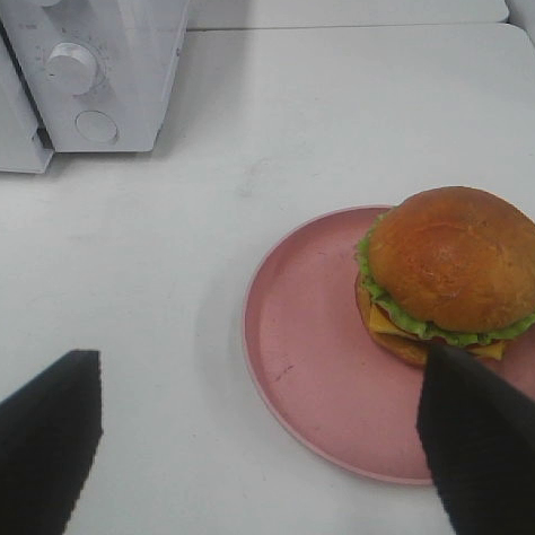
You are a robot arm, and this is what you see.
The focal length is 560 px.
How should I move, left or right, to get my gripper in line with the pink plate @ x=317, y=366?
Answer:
right
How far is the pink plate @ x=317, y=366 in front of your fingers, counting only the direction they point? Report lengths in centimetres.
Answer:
Estimated 22.6cm.
